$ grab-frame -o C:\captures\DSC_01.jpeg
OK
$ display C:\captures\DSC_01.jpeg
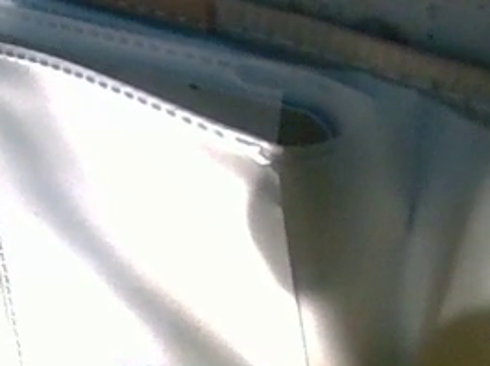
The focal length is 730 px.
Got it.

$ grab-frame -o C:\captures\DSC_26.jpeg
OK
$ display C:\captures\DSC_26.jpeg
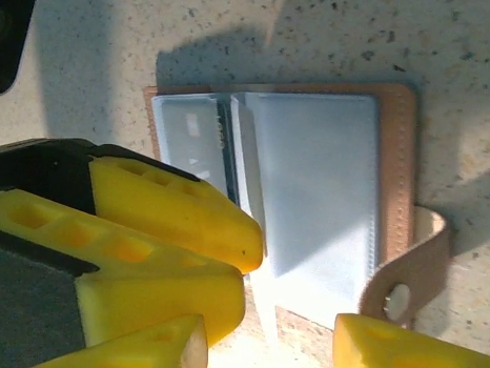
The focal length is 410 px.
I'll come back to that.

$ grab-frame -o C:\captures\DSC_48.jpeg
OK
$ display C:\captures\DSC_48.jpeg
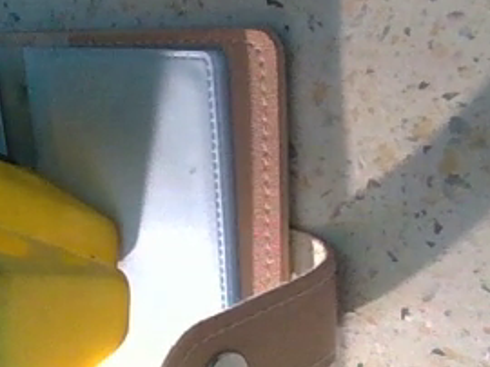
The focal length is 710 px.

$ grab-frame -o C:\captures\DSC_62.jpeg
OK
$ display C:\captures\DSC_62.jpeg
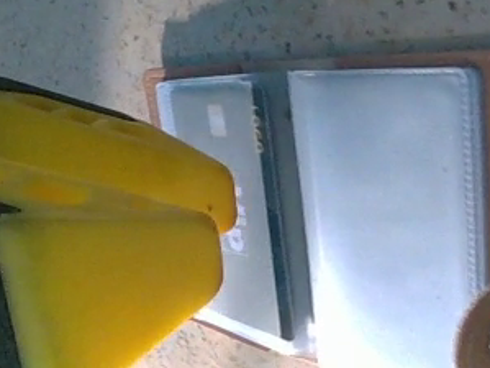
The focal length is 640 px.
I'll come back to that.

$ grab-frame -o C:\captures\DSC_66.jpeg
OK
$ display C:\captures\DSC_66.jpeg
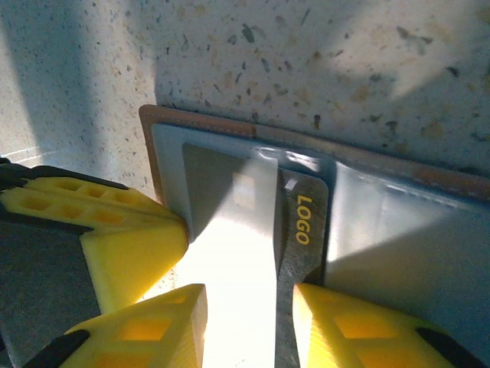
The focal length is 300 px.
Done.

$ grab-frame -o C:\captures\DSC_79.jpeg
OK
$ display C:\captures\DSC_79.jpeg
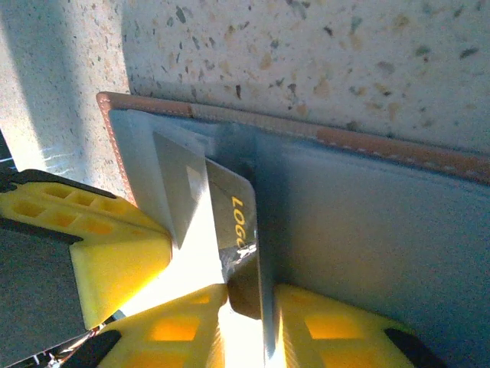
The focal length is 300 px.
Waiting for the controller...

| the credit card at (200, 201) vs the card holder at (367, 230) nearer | the card holder |
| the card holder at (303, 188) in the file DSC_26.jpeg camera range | 15.9 cm |
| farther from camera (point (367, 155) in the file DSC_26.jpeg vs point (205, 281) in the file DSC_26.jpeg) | point (367, 155) in the file DSC_26.jpeg |
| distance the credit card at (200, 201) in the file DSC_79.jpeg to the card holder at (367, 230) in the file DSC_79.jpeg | 5.4 cm |
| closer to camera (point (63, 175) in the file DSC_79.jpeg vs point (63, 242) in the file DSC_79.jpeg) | point (63, 242) in the file DSC_79.jpeg |
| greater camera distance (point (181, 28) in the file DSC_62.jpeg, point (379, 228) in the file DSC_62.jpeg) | point (181, 28) in the file DSC_62.jpeg |
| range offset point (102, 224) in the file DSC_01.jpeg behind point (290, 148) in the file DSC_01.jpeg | 2.4 cm |
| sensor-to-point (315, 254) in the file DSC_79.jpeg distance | 7.7 cm |
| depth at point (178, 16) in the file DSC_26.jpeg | 20.4 cm |
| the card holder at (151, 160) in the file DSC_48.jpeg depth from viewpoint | 15.5 cm |
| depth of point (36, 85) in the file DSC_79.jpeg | 22.5 cm |
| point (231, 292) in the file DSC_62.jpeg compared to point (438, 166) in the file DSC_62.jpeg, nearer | point (438, 166) in the file DSC_62.jpeg |
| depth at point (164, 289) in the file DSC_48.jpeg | 16.4 cm |
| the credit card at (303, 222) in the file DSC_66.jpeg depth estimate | 8.2 cm |
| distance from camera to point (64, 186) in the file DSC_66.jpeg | 12.4 cm |
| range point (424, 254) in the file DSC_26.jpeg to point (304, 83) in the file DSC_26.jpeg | 7.7 cm |
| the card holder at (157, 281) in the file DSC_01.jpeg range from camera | 9.1 cm |
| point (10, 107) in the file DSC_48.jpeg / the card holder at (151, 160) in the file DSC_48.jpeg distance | 5.3 cm |
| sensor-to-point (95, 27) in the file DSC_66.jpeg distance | 12.9 cm |
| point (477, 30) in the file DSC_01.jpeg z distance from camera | 6.4 cm |
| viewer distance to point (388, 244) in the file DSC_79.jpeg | 6.2 cm |
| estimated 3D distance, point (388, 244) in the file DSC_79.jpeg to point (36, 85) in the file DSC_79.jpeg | 26.5 cm |
